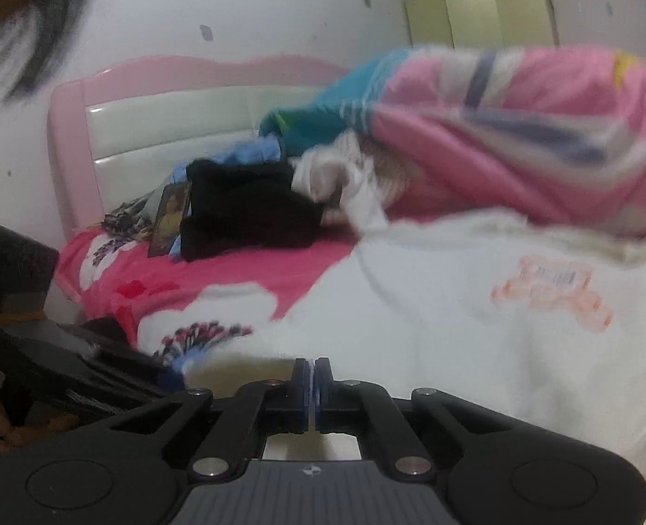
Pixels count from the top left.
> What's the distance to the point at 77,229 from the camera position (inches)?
37.8 in.
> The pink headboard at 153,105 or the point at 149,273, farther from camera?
The pink headboard at 153,105 is farther.
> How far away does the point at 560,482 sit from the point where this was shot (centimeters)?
Close to 4.3 cm.
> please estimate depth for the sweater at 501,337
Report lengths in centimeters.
Depth: 24.4 cm.
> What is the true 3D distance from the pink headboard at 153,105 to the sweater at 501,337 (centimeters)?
Around 128.7 cm.
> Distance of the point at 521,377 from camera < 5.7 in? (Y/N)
N
